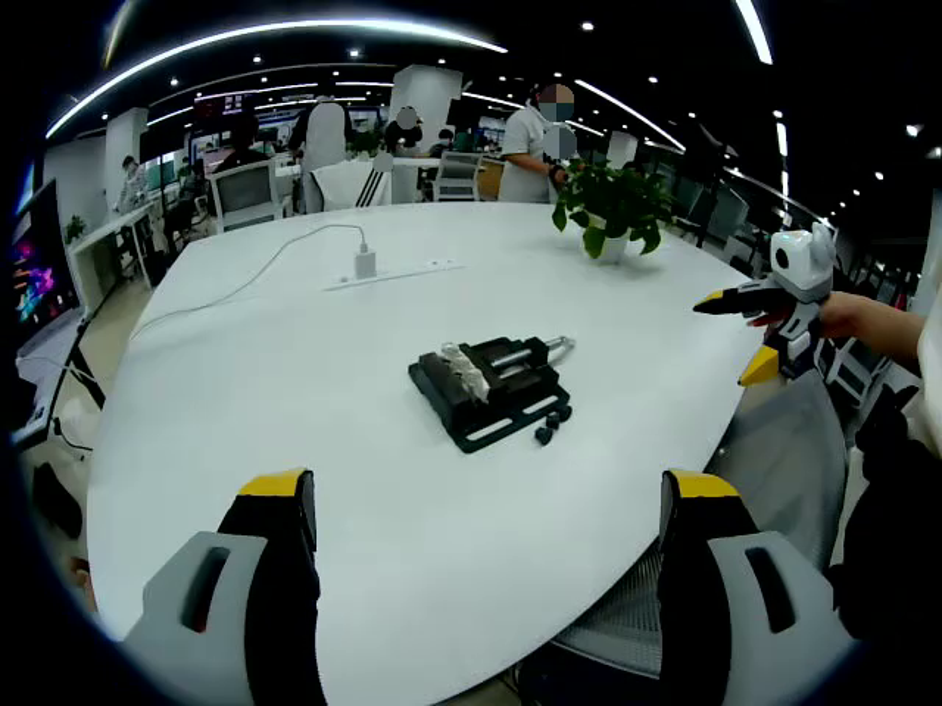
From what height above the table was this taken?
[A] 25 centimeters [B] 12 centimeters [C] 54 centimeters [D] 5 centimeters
A
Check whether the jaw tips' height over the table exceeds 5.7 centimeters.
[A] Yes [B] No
A
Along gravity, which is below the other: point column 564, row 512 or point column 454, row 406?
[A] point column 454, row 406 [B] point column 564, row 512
B
